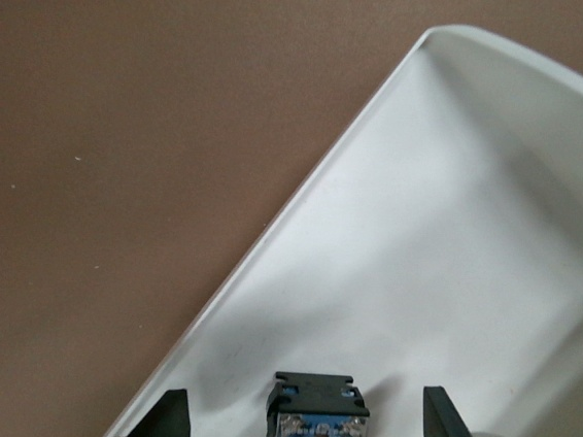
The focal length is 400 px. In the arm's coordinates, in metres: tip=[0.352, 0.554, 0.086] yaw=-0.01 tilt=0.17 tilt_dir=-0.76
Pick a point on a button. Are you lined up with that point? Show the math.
Button: pixel (315, 434)
Spot straight below the gripper: (305, 394)
Error right in the picture ≈ 0.001 m
Error up in the picture ≈ 0.000 m
Picture right, in the arm's axes = (cos(yaw), sin(yaw)) = (cos(-0.01), sin(-0.01)) = (1.000, -0.010)
Picture up, in the arm's axes = (-sin(yaw), cos(yaw)) = (0.010, 1.000)
Move = error right × picture right + error up × picture up = 0.001 × (1.000, -0.010) + 0.000 × (0.010, 1.000) = (0.001, 0.000) m
Target = tip + move = (0.352, 0.554) + (0.001, 0.000) = (0.353, 0.554) m
Length of the move = √(0.001² + 0.000²) = 0.001 m
Lined up (within 0.02 m)? 0.001 < 0.02, so yes
